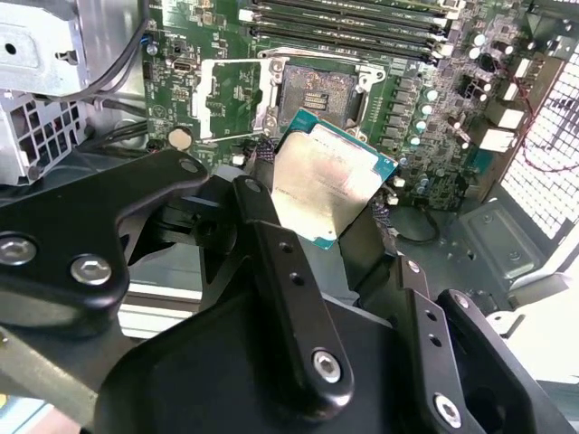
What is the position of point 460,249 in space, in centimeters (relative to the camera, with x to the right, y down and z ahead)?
(14.3, 2.8, 29.6)

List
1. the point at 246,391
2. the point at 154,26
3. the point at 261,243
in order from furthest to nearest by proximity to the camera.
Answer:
the point at 154,26 > the point at 261,243 > the point at 246,391

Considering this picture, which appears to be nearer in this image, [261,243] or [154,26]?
[261,243]

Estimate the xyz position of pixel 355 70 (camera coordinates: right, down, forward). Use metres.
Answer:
(0.053, -0.115, 0.283)

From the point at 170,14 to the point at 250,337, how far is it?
0.275 meters

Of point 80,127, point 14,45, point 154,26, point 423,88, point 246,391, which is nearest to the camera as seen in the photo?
point 246,391

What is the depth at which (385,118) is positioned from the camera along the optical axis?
0.307m

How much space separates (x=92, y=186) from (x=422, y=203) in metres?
0.327

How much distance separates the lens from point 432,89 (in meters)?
0.286

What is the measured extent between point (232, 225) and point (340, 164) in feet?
0.184

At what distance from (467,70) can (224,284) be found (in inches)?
11.07

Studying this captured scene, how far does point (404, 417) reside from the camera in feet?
0.218

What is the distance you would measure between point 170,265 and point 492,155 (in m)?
0.280

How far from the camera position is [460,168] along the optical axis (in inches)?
13.14

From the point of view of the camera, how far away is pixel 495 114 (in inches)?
11.21

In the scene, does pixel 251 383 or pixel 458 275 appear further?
pixel 458 275

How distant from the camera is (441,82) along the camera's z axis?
28.9 cm

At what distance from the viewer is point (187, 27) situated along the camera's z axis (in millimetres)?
270

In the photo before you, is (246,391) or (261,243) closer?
(246,391)

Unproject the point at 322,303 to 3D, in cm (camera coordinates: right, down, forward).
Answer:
(0.7, 1.9, 7.6)

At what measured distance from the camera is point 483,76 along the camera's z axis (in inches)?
11.20

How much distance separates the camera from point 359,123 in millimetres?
305

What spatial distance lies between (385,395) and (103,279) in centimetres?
5.8
